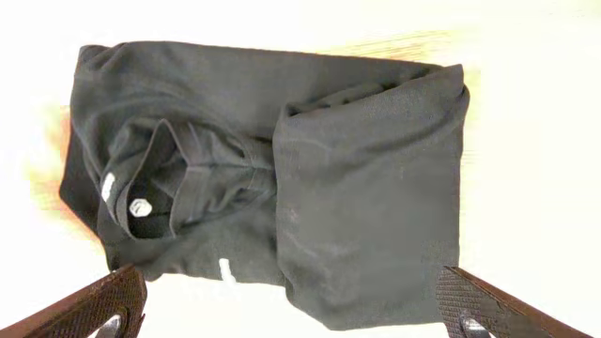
**Question:** If you stood in front of the camera looking at it, would the garment at (x=182, y=106) be on your right?
**Answer:** yes

**Question:** Between the garment at (x=182, y=106) and the image centre, which has the larger pixel x-coordinate, the centre or the object?
**Answer:** the centre

